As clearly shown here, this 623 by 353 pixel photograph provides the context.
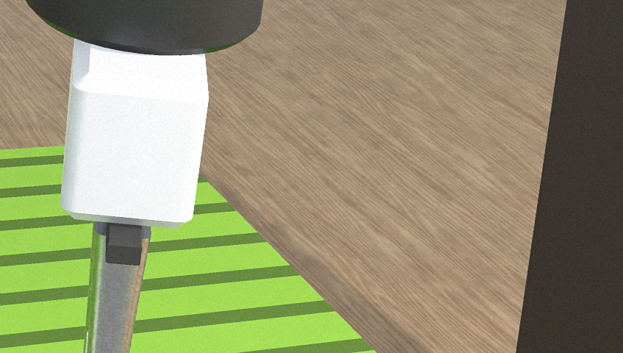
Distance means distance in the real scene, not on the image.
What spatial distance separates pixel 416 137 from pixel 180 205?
3.193 m

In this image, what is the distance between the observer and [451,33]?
14.300 ft

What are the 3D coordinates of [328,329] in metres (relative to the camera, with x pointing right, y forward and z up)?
(0.010, 1.144, -0.092)

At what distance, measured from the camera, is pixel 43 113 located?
3604 mm

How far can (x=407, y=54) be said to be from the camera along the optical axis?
13.688 ft

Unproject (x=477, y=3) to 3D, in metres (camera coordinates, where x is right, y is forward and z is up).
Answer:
(0.408, 4.623, 0.424)

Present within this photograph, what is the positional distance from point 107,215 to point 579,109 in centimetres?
143.0

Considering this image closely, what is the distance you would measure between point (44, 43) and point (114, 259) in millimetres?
3578

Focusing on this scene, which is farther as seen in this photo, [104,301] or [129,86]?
[104,301]

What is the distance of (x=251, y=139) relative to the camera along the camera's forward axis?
3.576 metres

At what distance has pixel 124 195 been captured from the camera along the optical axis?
48.7 cm

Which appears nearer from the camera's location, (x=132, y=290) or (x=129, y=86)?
(x=129, y=86)

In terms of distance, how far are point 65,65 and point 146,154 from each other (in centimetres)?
344.0

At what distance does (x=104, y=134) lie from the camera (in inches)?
18.86

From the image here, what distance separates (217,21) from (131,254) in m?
0.065

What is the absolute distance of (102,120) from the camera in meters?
0.477

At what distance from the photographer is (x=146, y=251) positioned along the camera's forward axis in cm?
50.5

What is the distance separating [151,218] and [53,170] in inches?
34.07

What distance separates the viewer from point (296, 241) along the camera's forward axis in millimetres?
3136

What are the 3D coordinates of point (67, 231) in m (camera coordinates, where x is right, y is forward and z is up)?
(-0.161, 1.246, -0.036)
